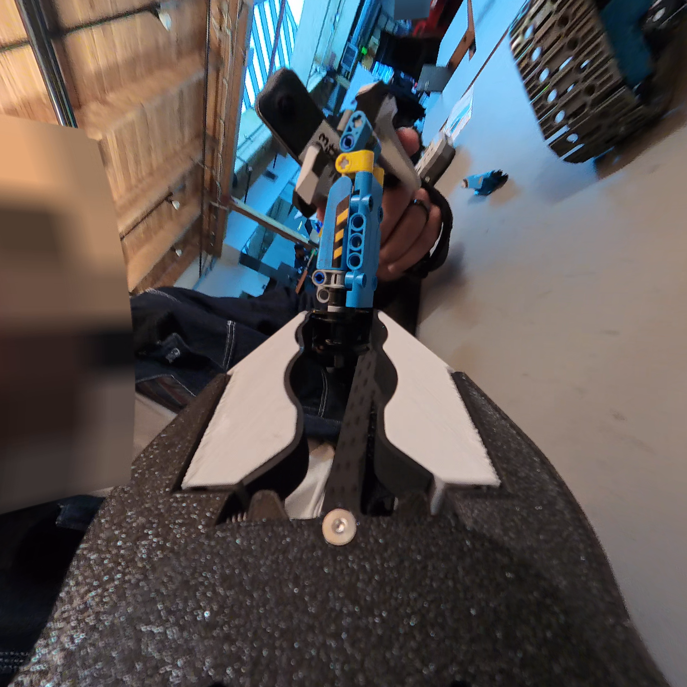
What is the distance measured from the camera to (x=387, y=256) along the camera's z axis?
10.06 inches

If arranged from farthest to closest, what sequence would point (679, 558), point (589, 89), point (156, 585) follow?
1. point (589, 89)
2. point (679, 558)
3. point (156, 585)

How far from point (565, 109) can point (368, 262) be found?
14.7cm

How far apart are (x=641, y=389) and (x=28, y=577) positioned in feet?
1.394

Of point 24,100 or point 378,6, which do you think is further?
point 378,6

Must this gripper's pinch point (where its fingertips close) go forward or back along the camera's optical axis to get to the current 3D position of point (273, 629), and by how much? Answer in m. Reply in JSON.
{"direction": "back", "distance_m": 0.112}

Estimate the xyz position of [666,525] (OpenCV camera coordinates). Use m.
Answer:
(0.100, 0.056, 0.089)

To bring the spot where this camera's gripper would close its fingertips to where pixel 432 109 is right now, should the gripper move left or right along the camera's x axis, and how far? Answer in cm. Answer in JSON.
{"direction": "right", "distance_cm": 23.4}

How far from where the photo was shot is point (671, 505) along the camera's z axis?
90 mm

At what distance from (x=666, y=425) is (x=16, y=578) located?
42.4 centimetres

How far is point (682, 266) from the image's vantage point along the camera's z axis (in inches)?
4.50

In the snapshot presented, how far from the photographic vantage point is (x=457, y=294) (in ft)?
0.844

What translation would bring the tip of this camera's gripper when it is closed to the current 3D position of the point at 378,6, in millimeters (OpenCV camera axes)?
(509, -4840, 4006)

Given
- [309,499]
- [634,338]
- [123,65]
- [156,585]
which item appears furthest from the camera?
[123,65]

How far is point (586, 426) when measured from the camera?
0.395 feet

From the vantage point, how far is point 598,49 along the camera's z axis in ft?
0.456

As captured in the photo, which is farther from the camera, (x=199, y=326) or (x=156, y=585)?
(x=199, y=326)

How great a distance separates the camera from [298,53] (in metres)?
4.973

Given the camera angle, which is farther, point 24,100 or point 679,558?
point 24,100

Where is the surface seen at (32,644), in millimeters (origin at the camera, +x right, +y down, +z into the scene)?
(-234, 226, 216)

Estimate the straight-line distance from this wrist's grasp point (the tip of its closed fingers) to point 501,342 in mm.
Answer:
108

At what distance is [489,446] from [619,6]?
0.218 m

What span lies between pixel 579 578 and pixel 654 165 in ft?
0.643

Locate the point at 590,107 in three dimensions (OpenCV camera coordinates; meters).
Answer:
(0.128, -0.122, 0.149)

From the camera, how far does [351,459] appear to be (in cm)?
25.9

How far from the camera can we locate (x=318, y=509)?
38.3 cm
